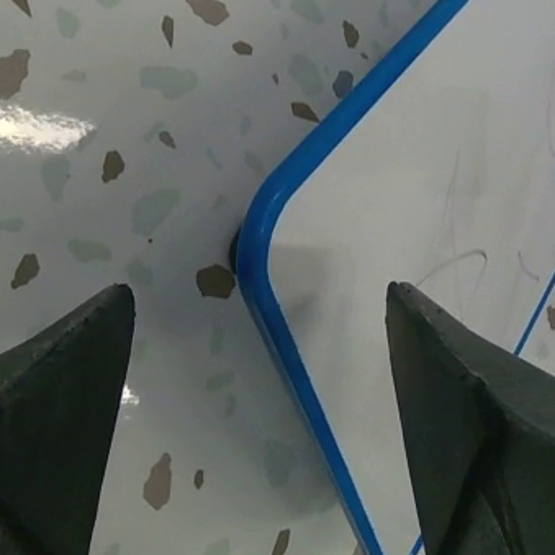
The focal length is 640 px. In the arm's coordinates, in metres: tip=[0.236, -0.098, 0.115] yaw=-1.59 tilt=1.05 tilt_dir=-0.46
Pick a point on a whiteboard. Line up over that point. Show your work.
Whiteboard: at (451, 179)
Spot straight below the gripper: (260, 290)
Gap right in the image ≈ 0.083 m
Gap up in the image ≈ 0.031 m
Image right, in the arm's axes = (cos(yaw), sin(yaw)) = (cos(-1.59), sin(-1.59)) = (-0.019, -1.000)
Image up, in the arm's axes = (-sin(yaw), cos(yaw)) = (1.000, -0.019)
Move = gap right × image right + gap up × image up = 0.083 × (-0.019, -1.000) + 0.031 × (1.000, -0.019) = (0.029, -0.084) m
Target = tip + move = (0.236, -0.098) + (0.029, -0.084) = (0.265, -0.182) m
Distance to move = √(0.029² + (-0.084)²) = 0.089 m
Already lined up (within 0.02 m)? 0.089 ≥ 0.02, so no
